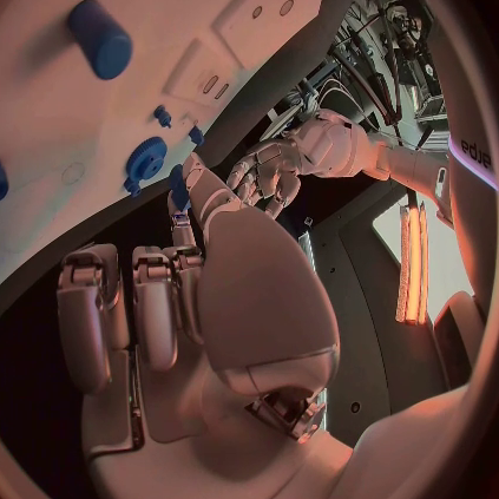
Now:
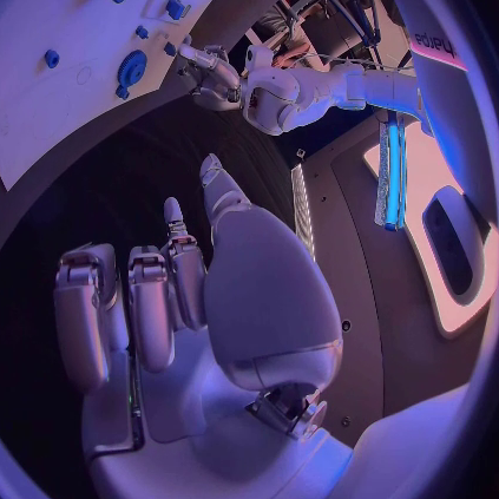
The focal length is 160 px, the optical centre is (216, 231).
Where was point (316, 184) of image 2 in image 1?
[325, 254]
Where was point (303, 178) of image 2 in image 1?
[311, 249]
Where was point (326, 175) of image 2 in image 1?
[334, 244]
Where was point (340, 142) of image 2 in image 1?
[348, 209]
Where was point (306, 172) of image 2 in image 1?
[313, 243]
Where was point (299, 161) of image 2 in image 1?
[306, 229]
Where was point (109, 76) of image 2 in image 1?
[114, 167]
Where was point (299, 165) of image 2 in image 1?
[306, 233]
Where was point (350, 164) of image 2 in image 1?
[359, 233]
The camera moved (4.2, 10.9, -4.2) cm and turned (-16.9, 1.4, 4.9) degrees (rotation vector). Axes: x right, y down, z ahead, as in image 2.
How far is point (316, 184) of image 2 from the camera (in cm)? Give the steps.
In image 1: (325, 254)
Lens distortion: too large to triangulate
Depth ≈ 219.4 cm
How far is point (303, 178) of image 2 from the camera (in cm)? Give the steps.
In image 1: (311, 249)
Lens distortion: too large to triangulate
Depth ≈ 254.4 cm
